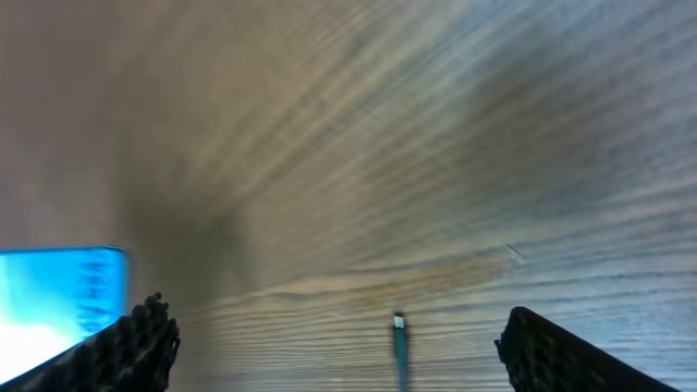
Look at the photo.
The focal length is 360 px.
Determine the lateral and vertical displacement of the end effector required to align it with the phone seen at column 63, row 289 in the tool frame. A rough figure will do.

Left 14 centimeters, down 5 centimeters

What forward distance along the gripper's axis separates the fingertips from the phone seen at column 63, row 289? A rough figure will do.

~7 centimeters

